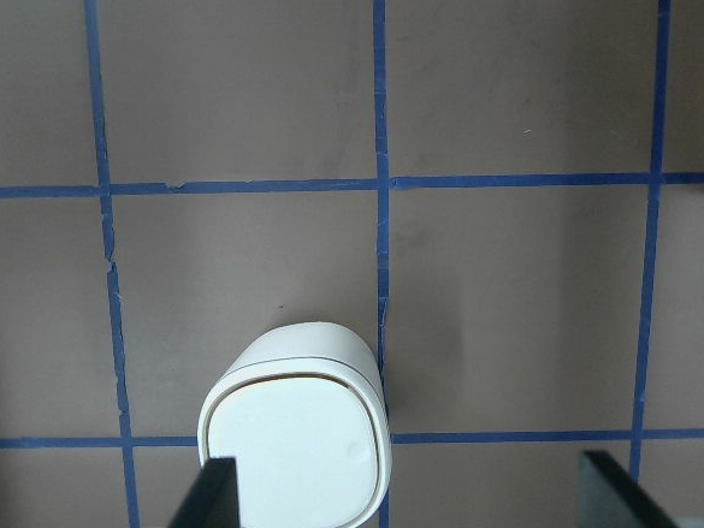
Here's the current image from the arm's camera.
Say which is more distant from the camera: the spot at pixel (42, 385) or the spot at pixel (554, 12).
the spot at pixel (42, 385)
Find the distance between the spot at pixel (314, 468) and the camera.
38.3 cm
Now determine: the spot at pixel (295, 467) or the spot at pixel (77, 446), which is farther from the camera?
the spot at pixel (77, 446)
distance camera the spot at pixel (163, 135)
48.2 cm
